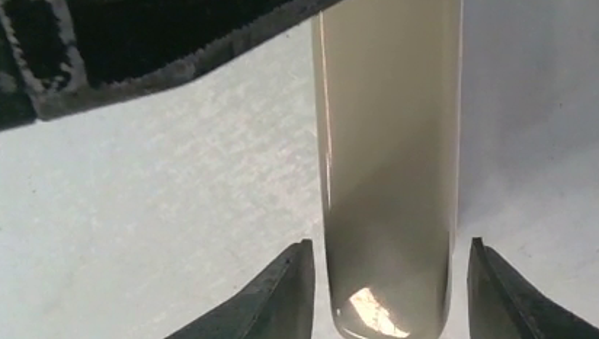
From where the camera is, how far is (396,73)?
0.12 m

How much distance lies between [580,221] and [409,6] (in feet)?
0.27

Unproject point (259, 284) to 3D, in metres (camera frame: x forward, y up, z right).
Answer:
(0.115, -0.021, -0.007)

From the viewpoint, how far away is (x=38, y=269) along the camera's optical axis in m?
0.21

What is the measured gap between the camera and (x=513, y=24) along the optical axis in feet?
0.48

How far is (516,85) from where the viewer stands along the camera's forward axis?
0.15 m

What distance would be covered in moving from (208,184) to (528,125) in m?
0.09

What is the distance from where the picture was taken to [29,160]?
19.7cm

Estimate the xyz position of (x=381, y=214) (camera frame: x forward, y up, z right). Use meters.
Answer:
(0.131, -0.009, 0.018)

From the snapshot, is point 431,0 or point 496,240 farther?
point 496,240

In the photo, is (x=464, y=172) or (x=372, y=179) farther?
(x=464, y=172)

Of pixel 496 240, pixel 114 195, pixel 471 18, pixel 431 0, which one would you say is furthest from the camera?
pixel 114 195

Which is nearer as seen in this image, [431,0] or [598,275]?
[431,0]

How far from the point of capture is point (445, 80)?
121 mm

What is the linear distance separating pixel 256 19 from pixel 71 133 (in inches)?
4.92

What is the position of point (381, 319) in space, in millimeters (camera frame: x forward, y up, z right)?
(140, -34, 19)

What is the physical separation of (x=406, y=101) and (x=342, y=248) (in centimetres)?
3.5

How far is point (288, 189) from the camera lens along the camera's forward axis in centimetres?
17.9

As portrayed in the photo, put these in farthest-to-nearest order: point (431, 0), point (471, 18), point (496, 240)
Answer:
1. point (496, 240)
2. point (471, 18)
3. point (431, 0)

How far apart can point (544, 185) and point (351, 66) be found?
7.0 cm

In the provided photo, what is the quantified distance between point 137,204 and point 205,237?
22 mm

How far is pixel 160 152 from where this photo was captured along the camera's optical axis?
184mm

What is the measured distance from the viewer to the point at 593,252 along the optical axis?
0.16 meters
